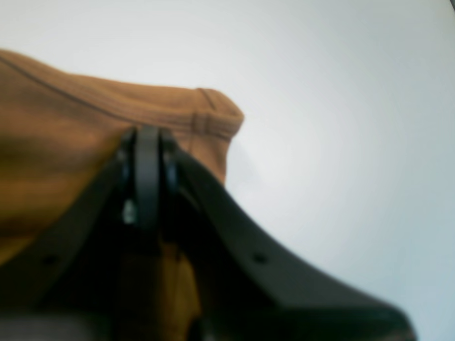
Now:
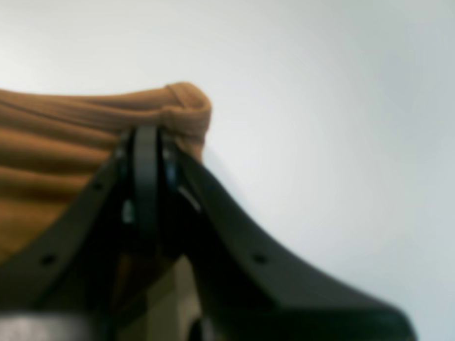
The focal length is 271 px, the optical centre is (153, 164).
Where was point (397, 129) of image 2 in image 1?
[302, 87]
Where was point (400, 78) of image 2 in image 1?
[308, 36]
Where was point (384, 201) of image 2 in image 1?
[285, 156]
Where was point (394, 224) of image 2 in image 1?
[293, 178]
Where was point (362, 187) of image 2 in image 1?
[266, 144]
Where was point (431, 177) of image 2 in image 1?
[329, 132]
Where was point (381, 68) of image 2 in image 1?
[291, 25]
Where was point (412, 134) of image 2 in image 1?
[315, 91]
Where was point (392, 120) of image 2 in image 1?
[298, 78]
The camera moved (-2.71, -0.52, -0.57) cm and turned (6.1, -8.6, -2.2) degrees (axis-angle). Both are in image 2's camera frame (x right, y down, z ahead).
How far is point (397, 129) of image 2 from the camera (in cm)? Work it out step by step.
Match in image 1: (302, 87)
Lens distortion: small
Without the rotation = (302, 87) rotated by (-6.1, 8.6, 2.2) degrees = (358, 118)
Parallax in x = 358 − 397 = -39 px
Pixels from centre = 358 − 153 = 205 px
Depth = (focal length × move right − pixels from centre × move ahead) ÷ parallax = (271 × (-2.71) − 205 × (-0.57)) ÷ (-39) = (-734.41 − (-116.85)) ÷ (-39) = -617.56 ÷ (-39) = 15.8 cm
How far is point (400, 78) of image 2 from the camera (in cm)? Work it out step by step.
Match in image 1: (308, 36)
Lens distortion: small
Without the rotation = (308, 36) rotated by (-6.1, 8.6, 2.2) degrees = (363, 66)
Parallax in x = 363 − 400 = -37 px
Pixels from centre = 363 − 153 = 210 px
Depth = (focal length × move right − pixels from centre × move ahead) ÷ parallax = (271 × (-2.71) − 210 × (-0.57)) ÷ (-37) = (-734.41 − (-119.7)) ÷ (-37) = -614.71 ÷ (-37) = 16.6 cm
